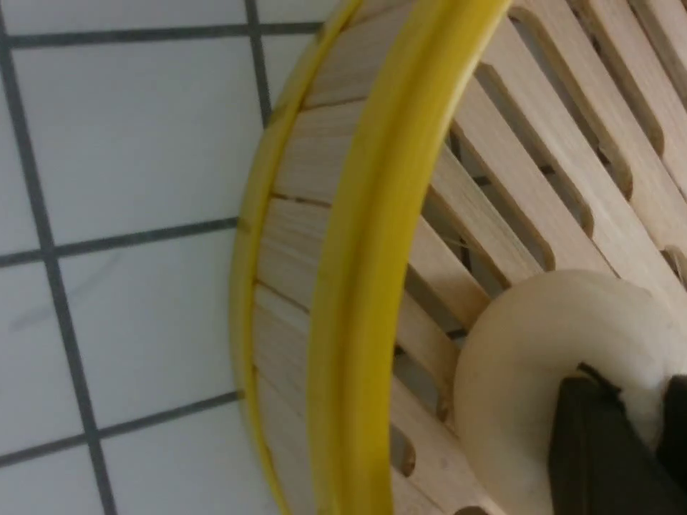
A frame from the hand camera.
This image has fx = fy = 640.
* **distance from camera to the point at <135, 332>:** 0.132 metres.
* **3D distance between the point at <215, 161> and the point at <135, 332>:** 0.038 metres.
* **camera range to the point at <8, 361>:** 0.124 metres.
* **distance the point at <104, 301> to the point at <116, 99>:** 0.039 metres.
